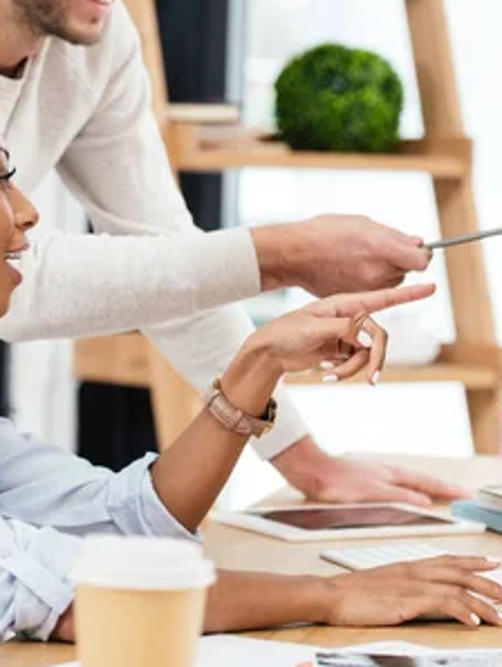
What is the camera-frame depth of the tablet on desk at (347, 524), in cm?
183.4
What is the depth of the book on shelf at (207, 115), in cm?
331.6
